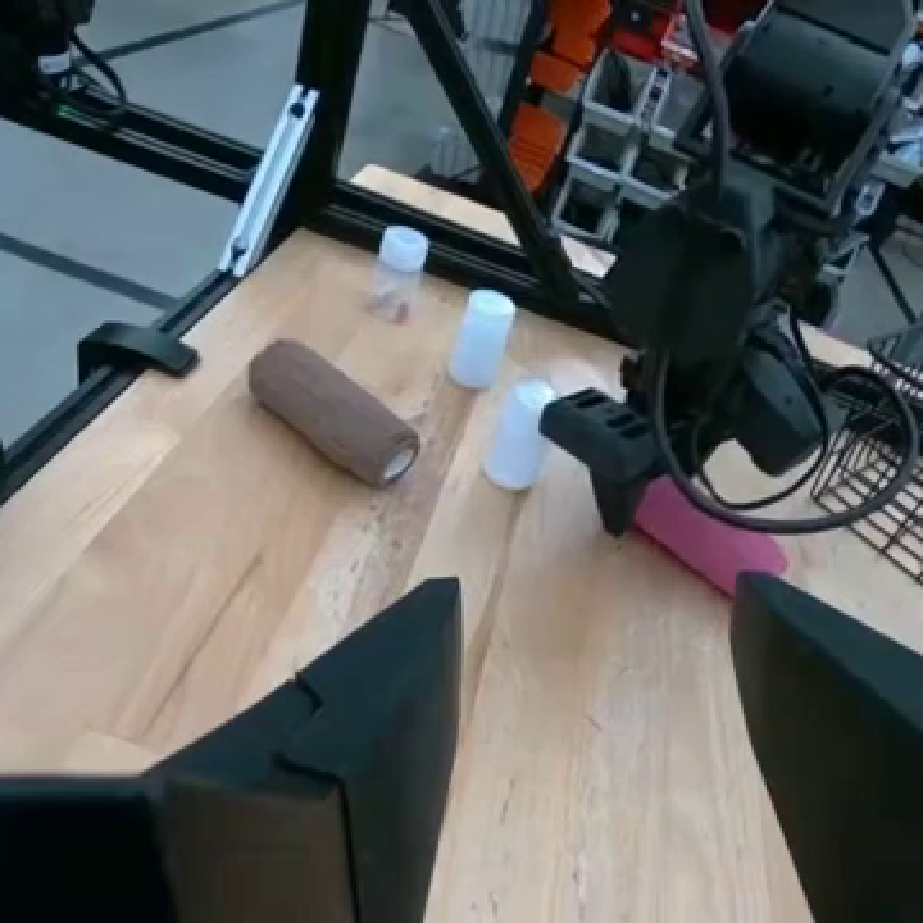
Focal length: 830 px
Prompt: How wide is the brown ribbed fabric roll, for grasping purposes? Write numbers in words.
Response: forty millimetres

Prompt: The brown ribbed fabric roll length? Write numbers in words.
Response: one hundred five millimetres

Prompt: depth from camera for the brown ribbed fabric roll
Write numbers in words.
Response: four hundred fifty-eight millimetres

